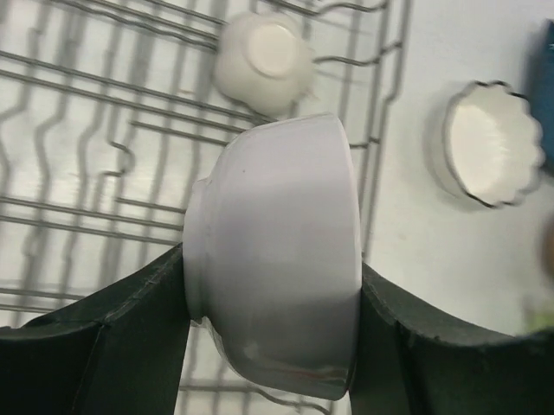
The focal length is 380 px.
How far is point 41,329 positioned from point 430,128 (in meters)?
0.446

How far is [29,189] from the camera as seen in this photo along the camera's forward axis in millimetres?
309

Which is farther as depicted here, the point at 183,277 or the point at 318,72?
the point at 318,72

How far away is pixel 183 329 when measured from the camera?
0.125 meters

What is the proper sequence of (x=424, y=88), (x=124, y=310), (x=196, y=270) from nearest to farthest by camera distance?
(x=124, y=310) → (x=196, y=270) → (x=424, y=88)

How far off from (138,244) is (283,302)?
10.20 inches

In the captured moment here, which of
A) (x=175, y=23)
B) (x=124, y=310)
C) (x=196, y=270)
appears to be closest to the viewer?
(x=124, y=310)

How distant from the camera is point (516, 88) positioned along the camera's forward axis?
482 mm

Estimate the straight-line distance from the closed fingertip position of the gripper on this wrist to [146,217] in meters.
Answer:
0.217

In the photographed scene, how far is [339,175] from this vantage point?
4.20 inches

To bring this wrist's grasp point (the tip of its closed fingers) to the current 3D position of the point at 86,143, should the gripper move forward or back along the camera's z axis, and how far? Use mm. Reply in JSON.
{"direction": "forward", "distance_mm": 174}

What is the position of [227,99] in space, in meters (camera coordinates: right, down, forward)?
(-0.048, -0.104, 0.362)

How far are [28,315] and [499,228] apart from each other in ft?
1.674

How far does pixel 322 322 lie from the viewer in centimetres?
10.4

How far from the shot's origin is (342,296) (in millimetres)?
102

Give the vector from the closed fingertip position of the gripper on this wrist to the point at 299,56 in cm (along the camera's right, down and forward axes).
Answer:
(2.4, -15.4, 18.6)

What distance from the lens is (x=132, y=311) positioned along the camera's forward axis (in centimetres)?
8.4

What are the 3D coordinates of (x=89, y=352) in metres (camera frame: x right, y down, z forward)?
(-0.033, 0.025, 0.065)

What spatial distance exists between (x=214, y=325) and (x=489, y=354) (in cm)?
9.0

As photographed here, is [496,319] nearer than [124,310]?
No

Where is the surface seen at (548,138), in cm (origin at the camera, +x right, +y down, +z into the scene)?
(34.8, -8.8, 47.5)

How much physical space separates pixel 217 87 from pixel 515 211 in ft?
1.298

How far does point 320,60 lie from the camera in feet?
1.301

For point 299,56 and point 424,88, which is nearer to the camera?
point 299,56

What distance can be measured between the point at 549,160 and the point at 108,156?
50.8 cm

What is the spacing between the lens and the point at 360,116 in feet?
1.342

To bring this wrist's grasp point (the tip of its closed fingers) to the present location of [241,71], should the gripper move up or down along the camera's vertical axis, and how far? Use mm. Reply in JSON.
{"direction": "up", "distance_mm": 137}
